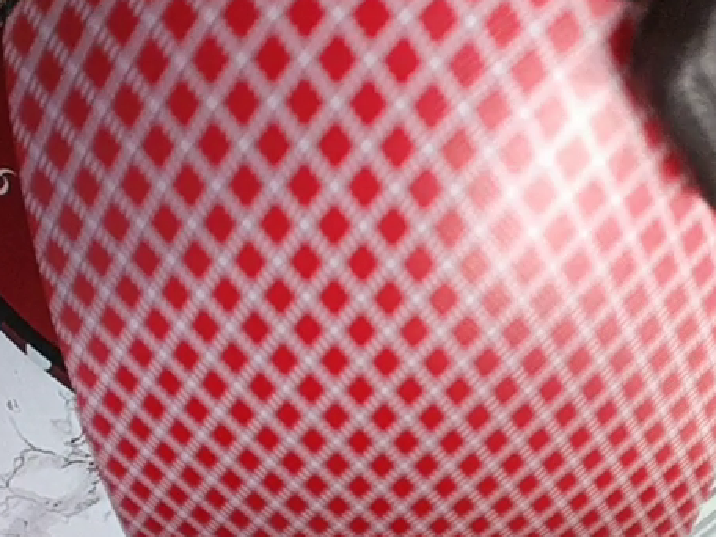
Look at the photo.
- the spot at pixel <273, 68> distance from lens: 3.3cm
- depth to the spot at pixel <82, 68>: 3.4cm
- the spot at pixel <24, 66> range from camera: 3.4cm
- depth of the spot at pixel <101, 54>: 3.3cm
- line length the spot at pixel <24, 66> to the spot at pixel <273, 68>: 2.1cm
